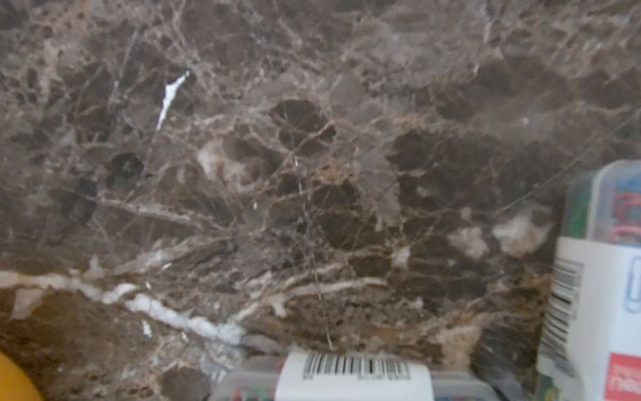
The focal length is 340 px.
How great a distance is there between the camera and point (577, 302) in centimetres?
7.0

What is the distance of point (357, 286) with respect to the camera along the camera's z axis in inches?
3.88

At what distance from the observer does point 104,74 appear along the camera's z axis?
0.370 ft

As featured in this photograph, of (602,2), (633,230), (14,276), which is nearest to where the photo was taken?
(633,230)

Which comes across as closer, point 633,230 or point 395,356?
point 633,230

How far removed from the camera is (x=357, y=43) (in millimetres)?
99

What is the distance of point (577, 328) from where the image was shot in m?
0.07

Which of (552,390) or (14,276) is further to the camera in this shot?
(14,276)

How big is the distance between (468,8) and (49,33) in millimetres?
127

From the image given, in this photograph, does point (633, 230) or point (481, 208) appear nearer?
point (633, 230)

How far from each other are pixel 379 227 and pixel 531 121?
0.05 metres

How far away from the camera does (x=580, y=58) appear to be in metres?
0.09

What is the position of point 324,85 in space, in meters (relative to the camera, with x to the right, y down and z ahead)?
(0.002, -0.031, 0.101)

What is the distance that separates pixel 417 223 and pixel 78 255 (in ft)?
0.35

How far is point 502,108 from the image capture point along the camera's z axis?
9.2cm

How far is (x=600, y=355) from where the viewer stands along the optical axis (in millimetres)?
65

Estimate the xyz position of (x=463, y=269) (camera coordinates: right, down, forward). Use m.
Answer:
(0.042, 0.019, 0.093)

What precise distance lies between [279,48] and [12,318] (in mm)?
119

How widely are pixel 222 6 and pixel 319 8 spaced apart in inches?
1.15

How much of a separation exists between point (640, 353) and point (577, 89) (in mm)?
64

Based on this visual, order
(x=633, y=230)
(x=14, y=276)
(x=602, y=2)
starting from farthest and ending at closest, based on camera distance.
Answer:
1. (x=14, y=276)
2. (x=602, y=2)
3. (x=633, y=230)

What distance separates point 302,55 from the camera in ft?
0.33

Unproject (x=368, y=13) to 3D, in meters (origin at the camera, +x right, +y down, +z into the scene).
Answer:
(0.014, -0.050, 0.098)
